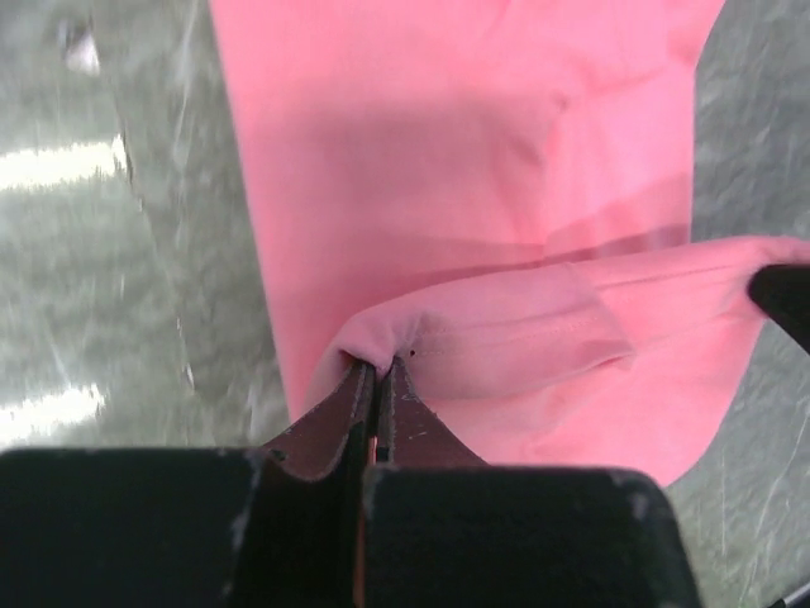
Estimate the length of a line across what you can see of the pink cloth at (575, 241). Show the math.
Real size ~ 19.5 cm
Endpoints: (257, 241), (795, 241)
Size in pixels = 795 - 257 = 538 px
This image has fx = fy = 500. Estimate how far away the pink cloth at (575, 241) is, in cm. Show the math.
Distance = focal length * real size / size in pixels = 500 * 19.5 / 538 = 18.1 cm
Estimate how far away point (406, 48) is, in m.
0.18
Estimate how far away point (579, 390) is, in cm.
19.5
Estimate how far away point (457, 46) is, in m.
0.18
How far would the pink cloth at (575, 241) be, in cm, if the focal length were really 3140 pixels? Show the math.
Distance = focal length * real size / size in pixels = 3140 * 19.5 / 538 = 113.8 cm
